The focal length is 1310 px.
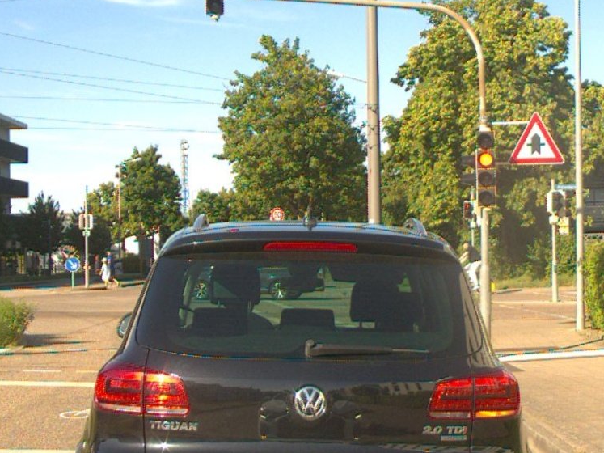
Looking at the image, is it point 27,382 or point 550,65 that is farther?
point 550,65

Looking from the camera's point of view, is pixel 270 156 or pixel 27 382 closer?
pixel 27 382

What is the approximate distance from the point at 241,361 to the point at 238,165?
209 ft

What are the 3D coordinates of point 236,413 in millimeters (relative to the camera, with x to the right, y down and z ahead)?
(-232, 631, 4628)

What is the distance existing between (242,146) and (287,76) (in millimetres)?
4371

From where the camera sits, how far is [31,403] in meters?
13.7

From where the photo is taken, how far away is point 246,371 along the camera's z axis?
4.65m

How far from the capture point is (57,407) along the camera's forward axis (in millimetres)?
13277

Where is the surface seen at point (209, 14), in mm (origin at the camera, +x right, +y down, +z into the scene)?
(-1356, -2991, 19407)

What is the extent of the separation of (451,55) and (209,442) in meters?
49.1

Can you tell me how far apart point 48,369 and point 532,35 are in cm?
3526

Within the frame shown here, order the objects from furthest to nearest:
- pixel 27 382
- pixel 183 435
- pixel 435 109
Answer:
pixel 435 109, pixel 27 382, pixel 183 435

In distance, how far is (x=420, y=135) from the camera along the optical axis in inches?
1912

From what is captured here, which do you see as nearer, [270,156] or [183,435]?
[183,435]

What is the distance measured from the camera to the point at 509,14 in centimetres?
4998

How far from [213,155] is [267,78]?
4.96 meters

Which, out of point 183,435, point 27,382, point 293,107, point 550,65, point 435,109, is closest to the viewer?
point 183,435

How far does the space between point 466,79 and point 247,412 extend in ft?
150

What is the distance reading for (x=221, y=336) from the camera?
4.68m

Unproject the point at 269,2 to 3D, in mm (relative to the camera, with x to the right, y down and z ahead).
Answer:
(-484, -3244, 19876)

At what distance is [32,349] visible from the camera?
21237 mm

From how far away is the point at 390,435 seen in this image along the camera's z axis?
469 cm

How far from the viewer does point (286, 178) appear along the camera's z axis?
69.5m
